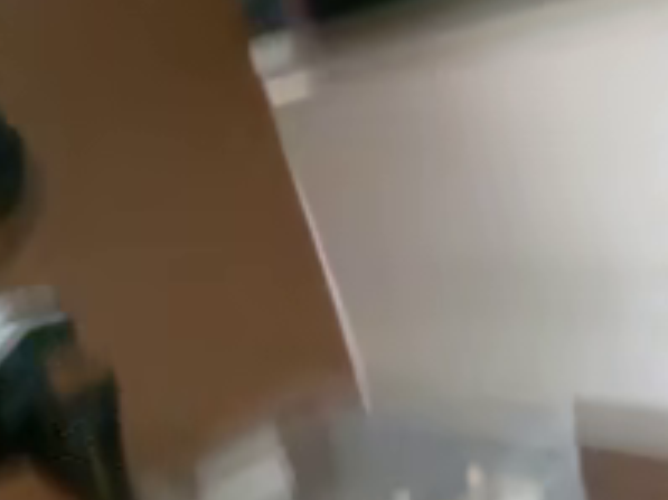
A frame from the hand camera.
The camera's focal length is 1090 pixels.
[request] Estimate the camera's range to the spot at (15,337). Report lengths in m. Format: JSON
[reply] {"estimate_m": 0.533}
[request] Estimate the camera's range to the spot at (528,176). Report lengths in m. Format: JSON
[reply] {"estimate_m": 0.931}
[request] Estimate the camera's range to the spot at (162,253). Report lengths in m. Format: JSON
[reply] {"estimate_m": 1.120}
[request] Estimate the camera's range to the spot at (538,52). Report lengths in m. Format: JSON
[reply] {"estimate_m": 0.874}
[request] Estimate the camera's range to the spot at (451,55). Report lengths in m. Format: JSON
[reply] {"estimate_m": 0.955}
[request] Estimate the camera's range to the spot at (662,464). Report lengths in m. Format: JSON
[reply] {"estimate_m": 0.887}
